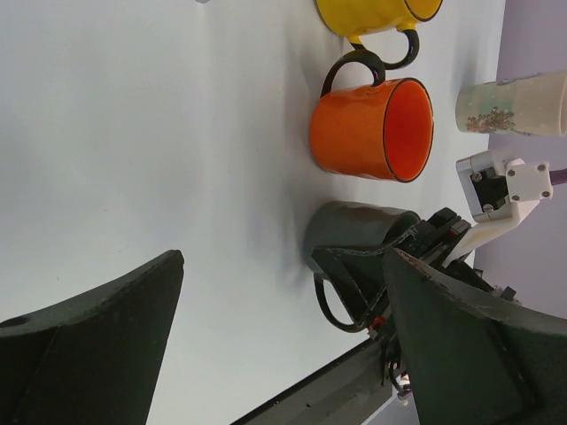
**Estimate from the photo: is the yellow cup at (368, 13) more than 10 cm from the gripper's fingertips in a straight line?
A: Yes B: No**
A: Yes

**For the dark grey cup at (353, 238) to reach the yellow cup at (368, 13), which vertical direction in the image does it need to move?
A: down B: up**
B: up

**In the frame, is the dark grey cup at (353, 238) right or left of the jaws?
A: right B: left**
A: right

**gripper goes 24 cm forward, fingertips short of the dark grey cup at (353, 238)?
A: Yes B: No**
B: No

